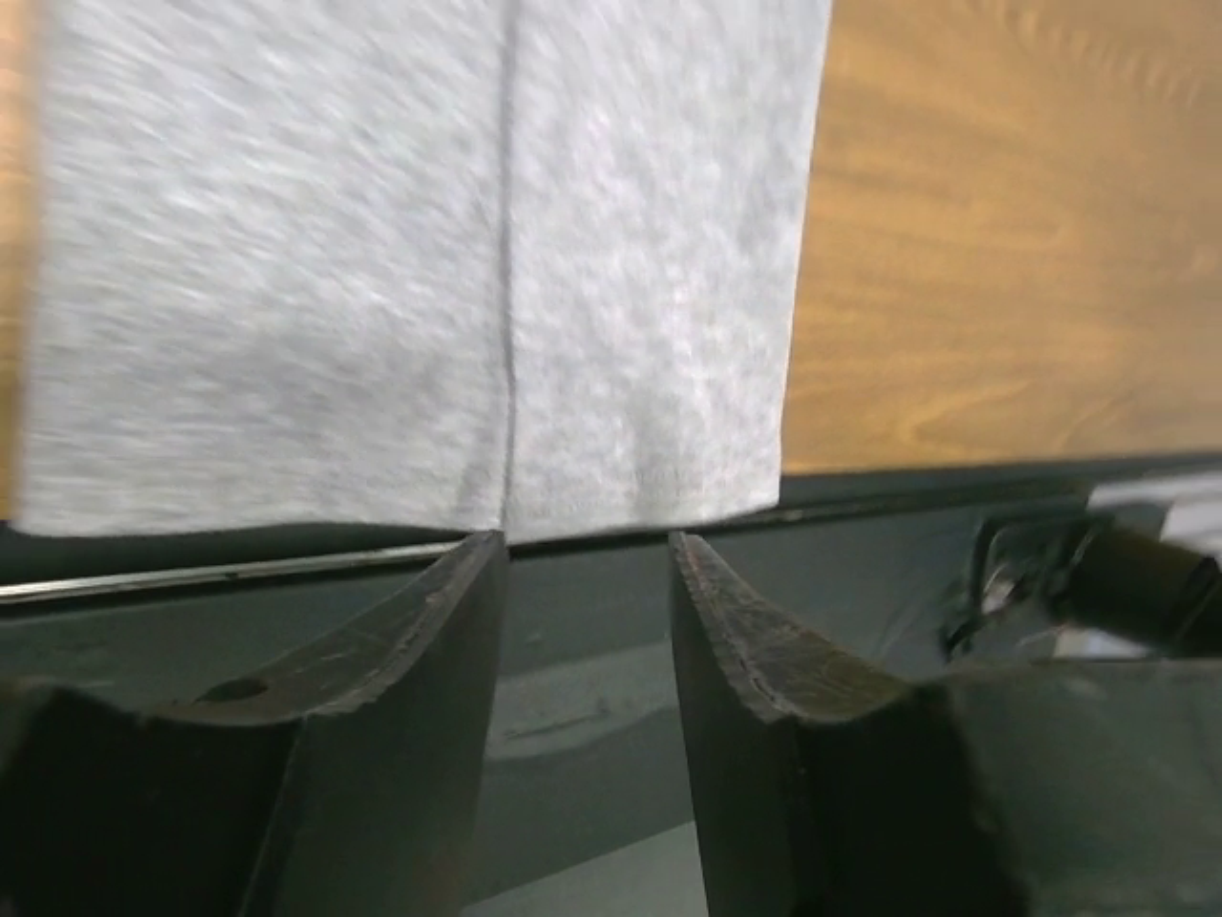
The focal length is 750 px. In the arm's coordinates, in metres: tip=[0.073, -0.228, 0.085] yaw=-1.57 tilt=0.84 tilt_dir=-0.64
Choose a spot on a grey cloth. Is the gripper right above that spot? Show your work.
Grey cloth: pixel (401, 262)
Where the gripper would land: (443, 469)
Error right in the picture ≈ -0.009 m
Error up in the picture ≈ 0.057 m
Picture right, in the arm's axes = (cos(yaw), sin(yaw)) = (cos(-1.57), sin(-1.57)) = (0.001, -1.000)
Picture up, in the arm's axes = (-sin(yaw), cos(yaw)) = (1.000, 0.001)
Move = error right · picture right + error up · picture up = -0.009 · (0.001, -1.000) + 0.057 · (1.000, 0.001) = (0.057, 0.009) m
New position = tip + move = (0.073, -0.228) + (0.057, 0.009) = (0.130, -0.219) m
Length of the move = √(0.057² + 0.009²) = 0.058 m
Lined up (within 0.02 m)? 0.058 ≥ 0.02, so no
